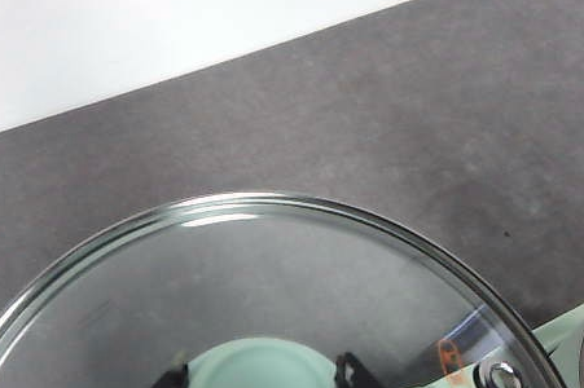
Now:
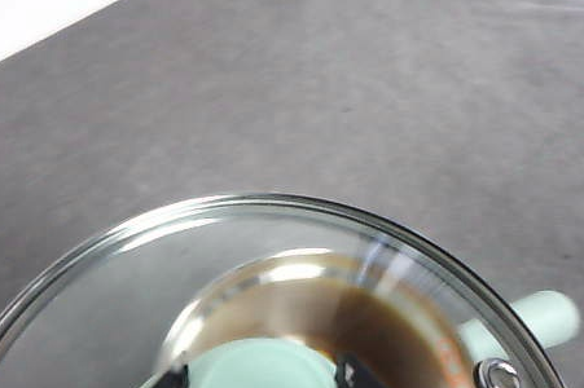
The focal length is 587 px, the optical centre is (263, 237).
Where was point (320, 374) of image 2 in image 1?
moved
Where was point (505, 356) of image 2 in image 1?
moved
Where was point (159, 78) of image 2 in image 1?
[497, 66]
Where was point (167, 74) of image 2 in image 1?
[505, 64]
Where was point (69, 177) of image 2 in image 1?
[402, 141]
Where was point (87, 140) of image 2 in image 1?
[422, 110]
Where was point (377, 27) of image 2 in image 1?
out of view
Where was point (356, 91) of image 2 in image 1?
out of view
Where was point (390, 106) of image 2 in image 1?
out of view
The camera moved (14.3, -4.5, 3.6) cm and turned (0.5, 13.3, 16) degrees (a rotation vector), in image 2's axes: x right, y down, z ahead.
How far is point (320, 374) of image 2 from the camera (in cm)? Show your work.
In image 1: it moved, so can't triangulate
Depth by eye ≈ 10.8 cm
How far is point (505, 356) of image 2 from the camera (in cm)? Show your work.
In image 1: it moved, so can't triangulate
Depth by eye ≈ 15.5 cm
